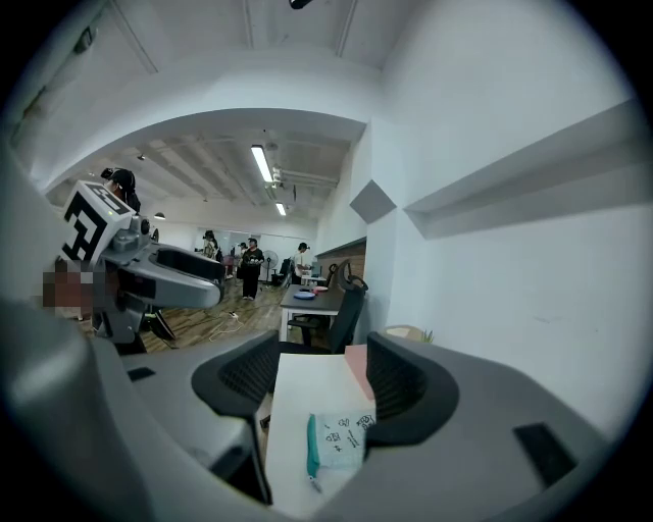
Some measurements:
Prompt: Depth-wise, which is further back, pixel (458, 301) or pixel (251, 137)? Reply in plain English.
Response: Comparing pixel (251, 137) and pixel (458, 301), the more distant object is pixel (251, 137).

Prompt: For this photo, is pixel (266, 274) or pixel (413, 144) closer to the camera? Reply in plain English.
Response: Depth-wise, of pixel (266, 274) and pixel (413, 144), the nearer is pixel (413, 144).

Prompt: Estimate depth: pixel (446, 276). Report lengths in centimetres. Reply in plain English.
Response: Along the camera's viewing axis, pixel (446, 276) is 58.7 centimetres out.

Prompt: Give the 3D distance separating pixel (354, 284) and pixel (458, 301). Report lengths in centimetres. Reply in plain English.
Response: Going straight from pixel (354, 284) to pixel (458, 301) covers 53.7 centimetres.

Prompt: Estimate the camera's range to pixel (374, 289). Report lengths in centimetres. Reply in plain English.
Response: The distance between the lens and pixel (374, 289) is 92.3 centimetres.

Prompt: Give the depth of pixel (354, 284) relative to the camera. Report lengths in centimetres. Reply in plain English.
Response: Pixel (354, 284) is at a depth of 88.8 centimetres.

